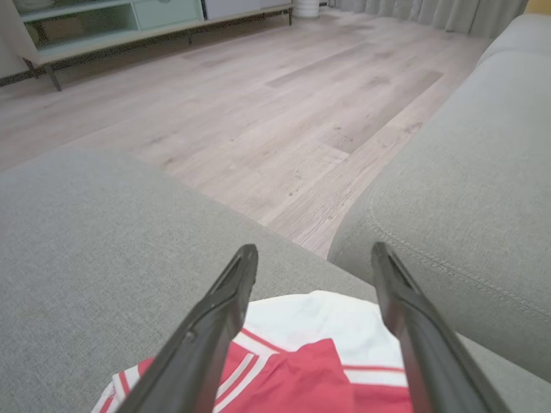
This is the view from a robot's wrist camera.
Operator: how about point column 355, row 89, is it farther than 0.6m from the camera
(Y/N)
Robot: Y.
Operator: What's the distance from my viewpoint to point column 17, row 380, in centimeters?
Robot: ~20.0cm.
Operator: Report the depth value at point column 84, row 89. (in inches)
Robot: ~63.4in.
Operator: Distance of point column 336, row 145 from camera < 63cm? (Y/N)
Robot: N.
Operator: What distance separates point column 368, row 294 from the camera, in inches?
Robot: ~10.2in.
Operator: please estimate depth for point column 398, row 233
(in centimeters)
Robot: ~35.0cm.
